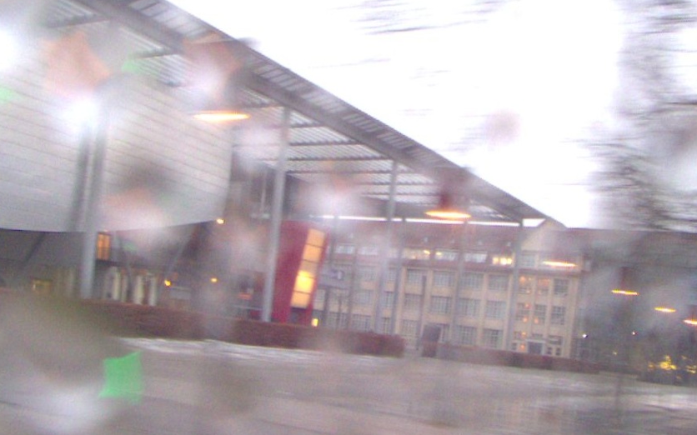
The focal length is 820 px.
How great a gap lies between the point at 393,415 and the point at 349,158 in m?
7.80

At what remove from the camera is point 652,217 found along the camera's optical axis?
515 centimetres

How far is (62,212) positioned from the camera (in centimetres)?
4399

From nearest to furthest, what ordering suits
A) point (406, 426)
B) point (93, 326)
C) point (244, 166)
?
point (244, 166) → point (406, 426) → point (93, 326)

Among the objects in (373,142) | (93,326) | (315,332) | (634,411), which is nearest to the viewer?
(634,411)

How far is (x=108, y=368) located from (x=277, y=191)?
42489 millimetres

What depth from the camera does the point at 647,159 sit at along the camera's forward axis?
16.7ft

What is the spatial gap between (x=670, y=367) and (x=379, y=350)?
80.6 ft

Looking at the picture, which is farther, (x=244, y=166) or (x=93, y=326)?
(x=93, y=326)

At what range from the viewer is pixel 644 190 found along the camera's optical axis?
5086 millimetres

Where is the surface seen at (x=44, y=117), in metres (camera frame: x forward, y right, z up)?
(42.82, -15.33, 4.75)

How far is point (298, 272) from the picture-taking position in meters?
79.0

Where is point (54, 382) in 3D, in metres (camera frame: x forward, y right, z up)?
(13.00, -4.72, -2.54)

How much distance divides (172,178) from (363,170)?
4633cm

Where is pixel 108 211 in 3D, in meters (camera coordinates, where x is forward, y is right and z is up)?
(46.69, -13.43, 0.25)

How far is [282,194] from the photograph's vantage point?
2299 inches

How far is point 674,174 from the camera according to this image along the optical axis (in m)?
4.94

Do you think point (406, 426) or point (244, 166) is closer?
point (244, 166)

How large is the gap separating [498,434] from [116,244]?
58047 mm

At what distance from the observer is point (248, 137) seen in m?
8.11

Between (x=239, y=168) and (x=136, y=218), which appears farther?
(x=136, y=218)

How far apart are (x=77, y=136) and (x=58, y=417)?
36.9m

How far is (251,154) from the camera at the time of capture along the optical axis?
819cm
